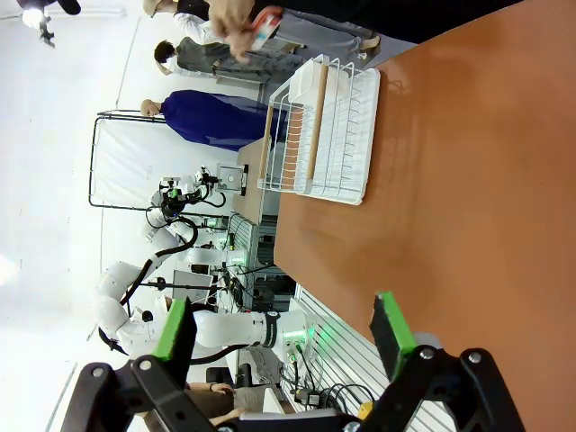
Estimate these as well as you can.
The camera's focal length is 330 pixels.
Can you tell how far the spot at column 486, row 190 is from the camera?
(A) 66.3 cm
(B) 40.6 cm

(B) 40.6 cm

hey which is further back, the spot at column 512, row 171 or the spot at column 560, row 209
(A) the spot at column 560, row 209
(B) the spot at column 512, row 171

(B) the spot at column 512, row 171

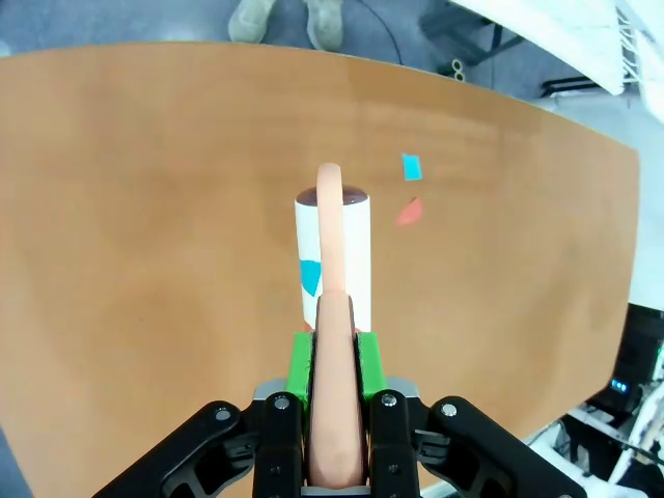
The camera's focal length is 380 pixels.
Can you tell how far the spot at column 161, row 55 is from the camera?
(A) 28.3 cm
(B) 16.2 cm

(A) 28.3 cm

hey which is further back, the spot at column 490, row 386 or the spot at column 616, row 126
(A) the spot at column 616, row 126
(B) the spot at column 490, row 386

(A) the spot at column 616, row 126

